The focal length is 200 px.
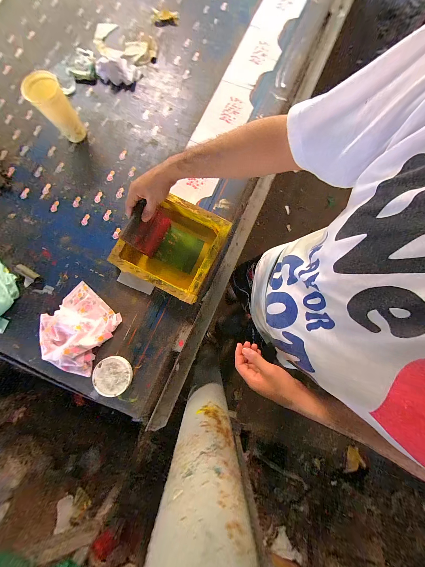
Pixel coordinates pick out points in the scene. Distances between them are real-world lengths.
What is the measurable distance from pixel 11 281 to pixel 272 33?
114.4 centimetres

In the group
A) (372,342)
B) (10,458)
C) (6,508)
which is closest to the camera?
(372,342)

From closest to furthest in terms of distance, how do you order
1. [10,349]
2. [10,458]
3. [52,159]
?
[10,349] < [52,159] < [10,458]

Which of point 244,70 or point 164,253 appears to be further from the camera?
point 244,70

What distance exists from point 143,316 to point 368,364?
47.3cm

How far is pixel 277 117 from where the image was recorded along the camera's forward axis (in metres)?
0.327

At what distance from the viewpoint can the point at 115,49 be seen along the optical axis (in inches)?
26.96

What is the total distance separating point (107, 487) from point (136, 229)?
1.740 metres

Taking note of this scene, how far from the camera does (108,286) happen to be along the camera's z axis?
0.536 metres

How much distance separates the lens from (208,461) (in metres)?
0.267

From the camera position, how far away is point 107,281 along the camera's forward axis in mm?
539

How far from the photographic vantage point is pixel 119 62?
0.627m

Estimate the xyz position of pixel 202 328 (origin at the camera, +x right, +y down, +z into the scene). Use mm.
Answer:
(-27, 121, 529)

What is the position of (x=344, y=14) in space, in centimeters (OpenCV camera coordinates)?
(48.0, -98.1, 71.1)

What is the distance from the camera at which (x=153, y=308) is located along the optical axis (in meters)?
0.526

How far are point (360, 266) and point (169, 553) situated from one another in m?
0.313

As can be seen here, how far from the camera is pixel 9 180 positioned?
1.954 feet

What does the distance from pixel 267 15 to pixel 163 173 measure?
2.701 ft

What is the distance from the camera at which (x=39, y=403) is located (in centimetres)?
161.8

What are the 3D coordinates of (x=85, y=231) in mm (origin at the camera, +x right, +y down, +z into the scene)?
(-370, -151, 566)

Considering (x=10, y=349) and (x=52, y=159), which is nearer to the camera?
(x=10, y=349)

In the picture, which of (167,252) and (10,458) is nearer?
(167,252)

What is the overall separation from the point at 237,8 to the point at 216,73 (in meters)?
0.310
